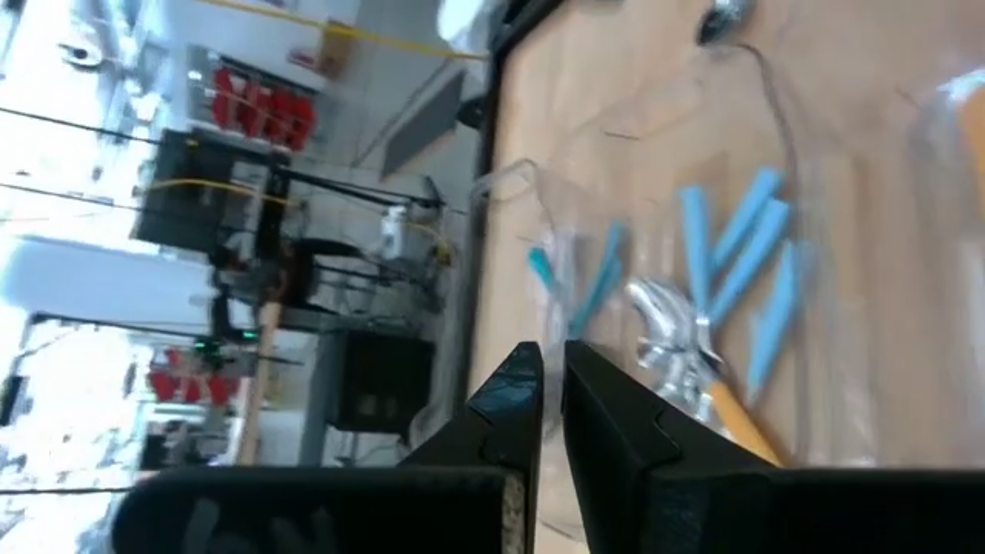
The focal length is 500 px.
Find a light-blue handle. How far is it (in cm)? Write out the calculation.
Location: (767, 182)
Endpoints: (711, 265), (775, 169)
Size in the image = sqrt((775 - 711)**2 + (265 - 169)**2) = 115 px
True size ~ 7.4 cm
Depth = focal length * true size / size in the image = 500 * 7.4 / 115 = 32.2 cm
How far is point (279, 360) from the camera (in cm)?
281.5
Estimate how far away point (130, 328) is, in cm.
349.6
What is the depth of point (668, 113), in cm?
42.0
